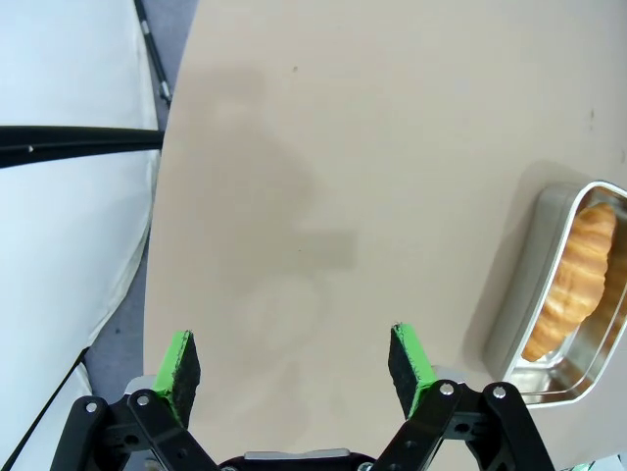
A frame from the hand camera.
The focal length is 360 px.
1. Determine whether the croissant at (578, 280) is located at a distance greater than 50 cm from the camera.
nope
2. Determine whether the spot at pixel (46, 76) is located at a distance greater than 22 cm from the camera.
yep
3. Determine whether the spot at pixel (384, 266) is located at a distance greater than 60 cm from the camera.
nope
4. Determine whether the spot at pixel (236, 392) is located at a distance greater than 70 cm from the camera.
nope
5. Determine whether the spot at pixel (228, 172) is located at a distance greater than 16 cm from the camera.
yep
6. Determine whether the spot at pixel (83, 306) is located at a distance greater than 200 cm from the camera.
nope
